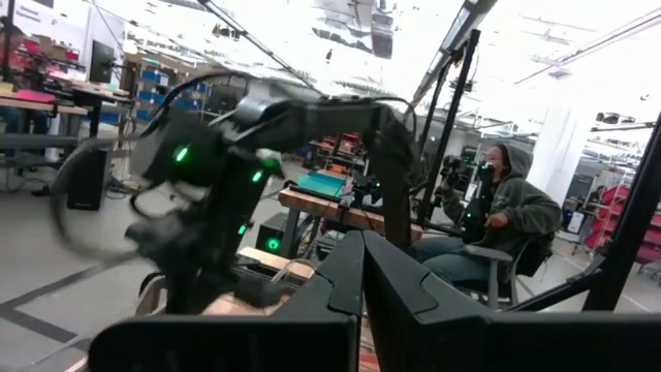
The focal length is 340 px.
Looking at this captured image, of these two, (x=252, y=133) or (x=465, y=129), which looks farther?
(x=465, y=129)

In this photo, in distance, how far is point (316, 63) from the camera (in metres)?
5.348

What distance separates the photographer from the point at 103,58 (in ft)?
11.946

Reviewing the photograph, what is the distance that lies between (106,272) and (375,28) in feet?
14.072

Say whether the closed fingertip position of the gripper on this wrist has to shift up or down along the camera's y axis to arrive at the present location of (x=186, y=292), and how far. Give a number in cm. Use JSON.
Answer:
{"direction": "down", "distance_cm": 8.9}

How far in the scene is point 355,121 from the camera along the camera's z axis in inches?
17.91

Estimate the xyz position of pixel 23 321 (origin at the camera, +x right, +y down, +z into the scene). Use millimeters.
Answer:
(-1500, 646, 1607)

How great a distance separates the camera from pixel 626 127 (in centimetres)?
458.5

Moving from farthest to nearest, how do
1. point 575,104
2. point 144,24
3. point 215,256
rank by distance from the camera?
point 144,24 > point 575,104 > point 215,256

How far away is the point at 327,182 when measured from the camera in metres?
2.175

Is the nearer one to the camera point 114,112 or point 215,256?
point 215,256

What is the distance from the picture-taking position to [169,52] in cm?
537.3

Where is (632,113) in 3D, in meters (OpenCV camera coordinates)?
(4.113, -1.034, 4.534)

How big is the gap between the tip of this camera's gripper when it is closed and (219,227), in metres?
0.265

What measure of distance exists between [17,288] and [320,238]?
1.940 m

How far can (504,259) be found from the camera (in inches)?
72.69

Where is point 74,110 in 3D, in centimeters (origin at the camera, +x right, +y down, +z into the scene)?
(-252.3, -76.9, 323.6)

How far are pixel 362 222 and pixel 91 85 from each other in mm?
3554

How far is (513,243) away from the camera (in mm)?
2004

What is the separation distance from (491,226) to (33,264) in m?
2.848

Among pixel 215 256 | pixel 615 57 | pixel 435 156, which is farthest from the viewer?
pixel 615 57

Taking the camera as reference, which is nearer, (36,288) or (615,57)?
(36,288)

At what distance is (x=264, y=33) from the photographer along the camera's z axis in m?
5.319

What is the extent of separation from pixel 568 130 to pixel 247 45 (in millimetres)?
4972

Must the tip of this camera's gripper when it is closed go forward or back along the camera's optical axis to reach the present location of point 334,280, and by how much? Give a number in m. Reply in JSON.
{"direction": "back", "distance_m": 0.039}

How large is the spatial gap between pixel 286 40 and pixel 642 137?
5342 millimetres

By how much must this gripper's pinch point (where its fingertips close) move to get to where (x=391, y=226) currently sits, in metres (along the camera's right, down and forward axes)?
(0.101, 0.052, 0.515)
